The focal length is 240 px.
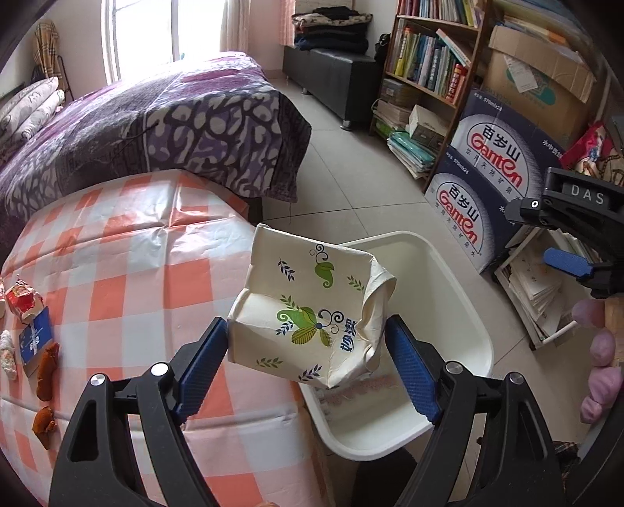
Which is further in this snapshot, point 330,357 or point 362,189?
point 362,189

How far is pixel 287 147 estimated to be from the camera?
475 mm

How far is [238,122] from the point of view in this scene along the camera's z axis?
38.5 centimetres

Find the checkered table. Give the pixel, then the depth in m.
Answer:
(129, 273), 0.229 m

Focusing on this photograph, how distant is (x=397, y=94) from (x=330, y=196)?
0.595m

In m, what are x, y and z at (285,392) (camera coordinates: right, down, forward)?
(-0.019, 0.115, 0.184)

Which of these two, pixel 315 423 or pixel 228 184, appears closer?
pixel 315 423

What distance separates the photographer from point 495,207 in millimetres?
515

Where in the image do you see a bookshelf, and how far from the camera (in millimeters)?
(429,78), 648 millimeters

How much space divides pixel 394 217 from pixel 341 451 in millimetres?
695

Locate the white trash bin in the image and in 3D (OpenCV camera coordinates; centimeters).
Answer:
[460, 296], at (19.3, 4.9, 25.5)

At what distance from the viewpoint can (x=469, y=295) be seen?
0.574m

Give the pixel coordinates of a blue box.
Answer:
(37, 339)

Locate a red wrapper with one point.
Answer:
[23, 300]

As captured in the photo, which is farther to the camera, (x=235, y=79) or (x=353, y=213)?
(x=353, y=213)

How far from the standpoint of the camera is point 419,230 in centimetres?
70.4

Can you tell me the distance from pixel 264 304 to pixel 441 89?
92.2 cm

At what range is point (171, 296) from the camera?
0.727ft

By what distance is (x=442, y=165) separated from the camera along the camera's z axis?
2.215 ft

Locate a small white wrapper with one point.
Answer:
(8, 351)

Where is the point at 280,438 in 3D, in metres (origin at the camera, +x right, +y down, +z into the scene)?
(-0.022, 0.149, 0.157)

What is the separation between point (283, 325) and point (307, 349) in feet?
0.056

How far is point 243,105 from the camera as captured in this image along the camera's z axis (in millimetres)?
381
